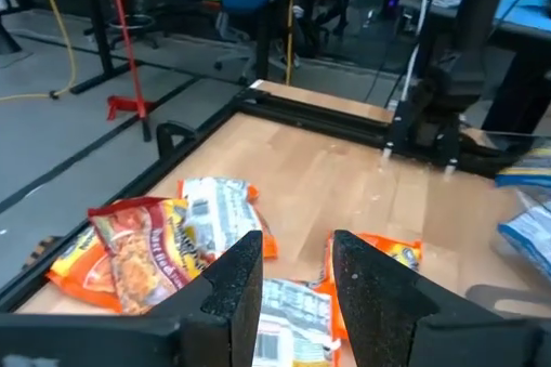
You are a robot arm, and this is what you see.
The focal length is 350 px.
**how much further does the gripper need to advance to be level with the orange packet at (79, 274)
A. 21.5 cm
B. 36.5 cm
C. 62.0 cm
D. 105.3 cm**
A

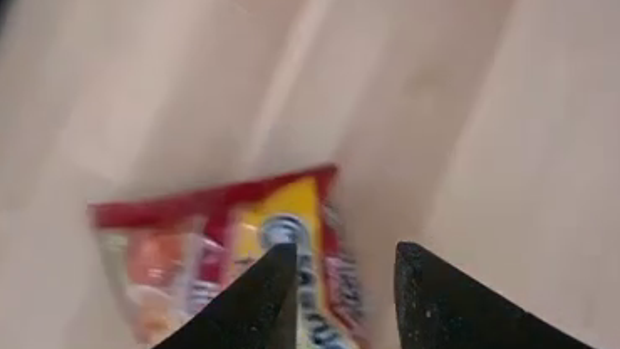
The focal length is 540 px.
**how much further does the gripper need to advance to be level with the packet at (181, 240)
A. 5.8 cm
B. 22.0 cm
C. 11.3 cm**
C

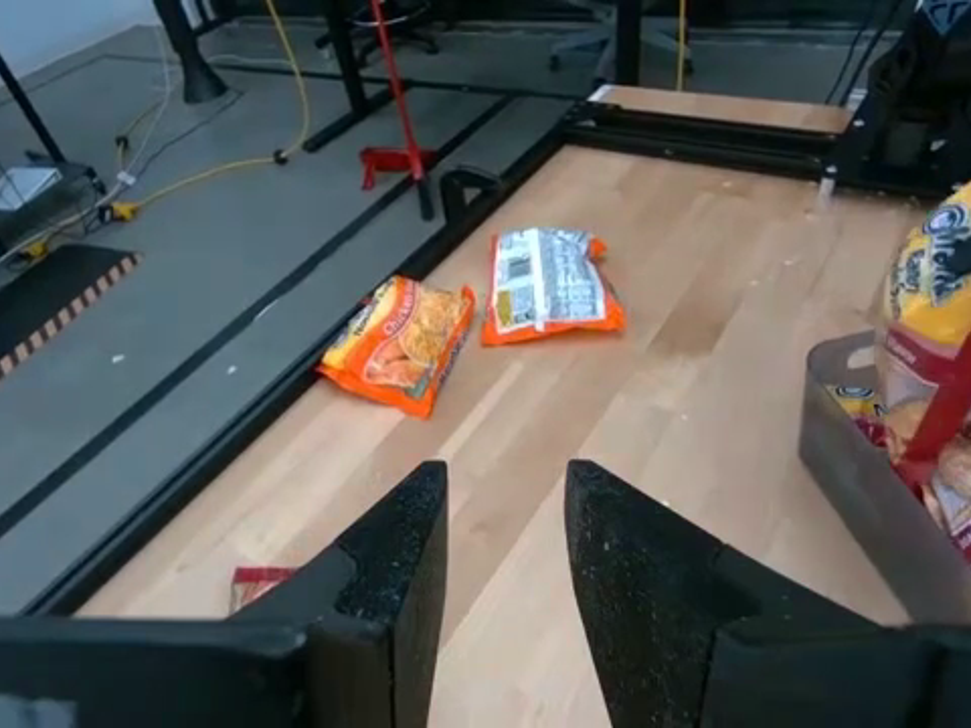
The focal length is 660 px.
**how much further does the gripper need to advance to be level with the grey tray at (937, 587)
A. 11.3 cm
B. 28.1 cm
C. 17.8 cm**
C

